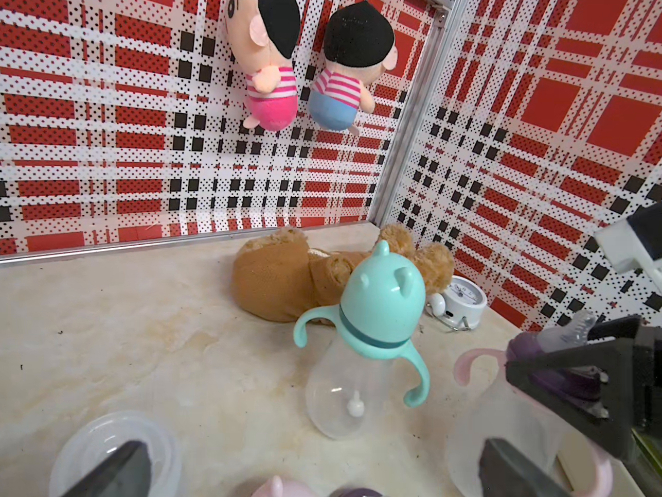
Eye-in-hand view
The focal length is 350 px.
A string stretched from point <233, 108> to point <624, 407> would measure 577 mm.
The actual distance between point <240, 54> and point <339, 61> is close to 177 mm.
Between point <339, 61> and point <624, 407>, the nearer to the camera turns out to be point <624, 407>.
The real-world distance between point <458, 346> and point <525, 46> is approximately 528 mm.
